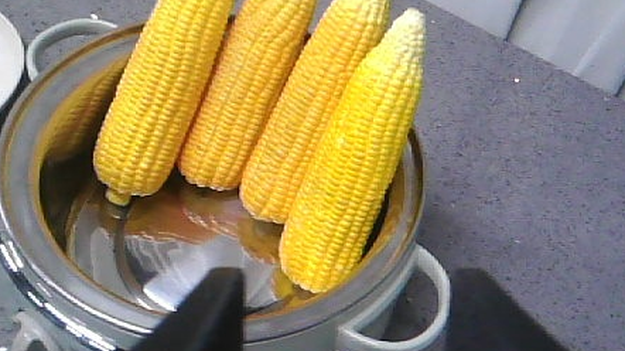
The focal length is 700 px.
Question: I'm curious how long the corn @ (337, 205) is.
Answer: About 17.8 centimetres.

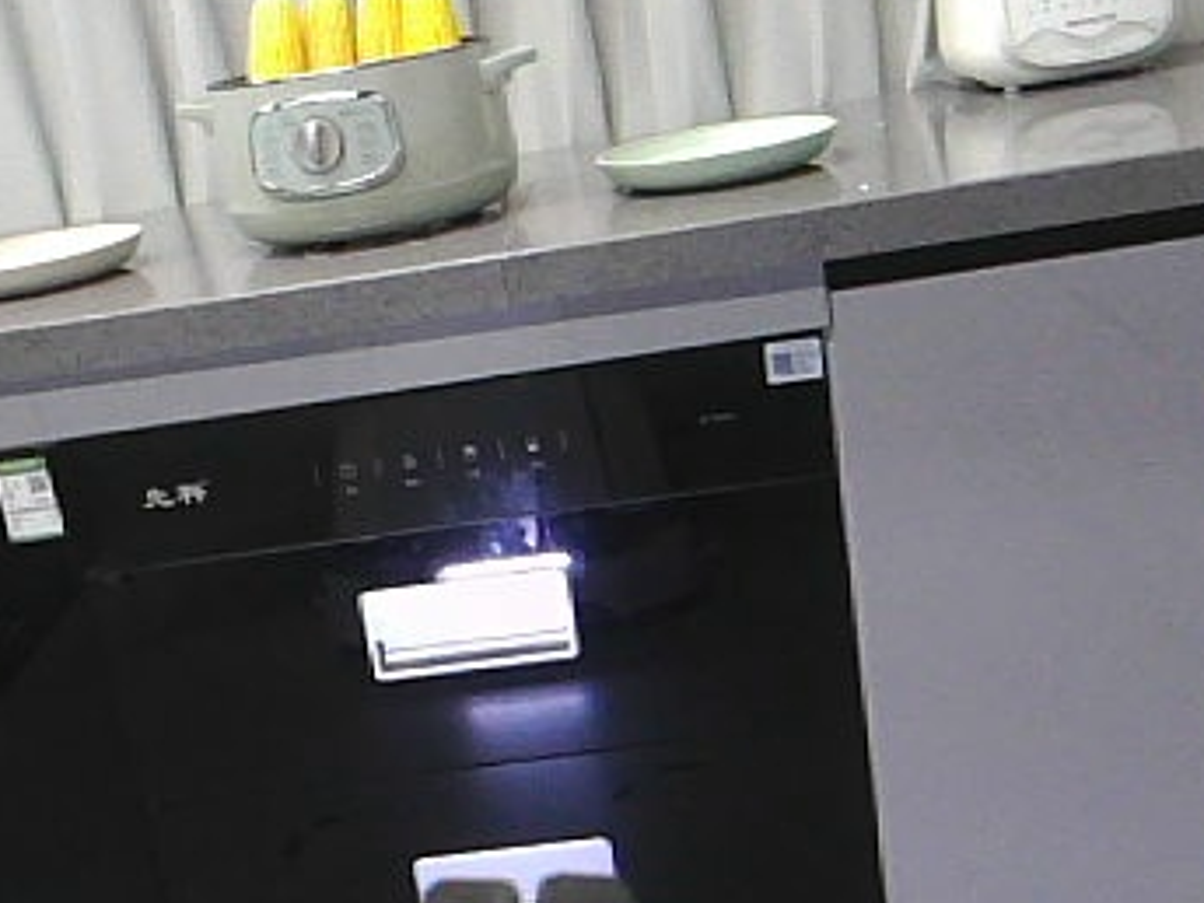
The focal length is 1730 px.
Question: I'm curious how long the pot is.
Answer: About 23.7 centimetres.

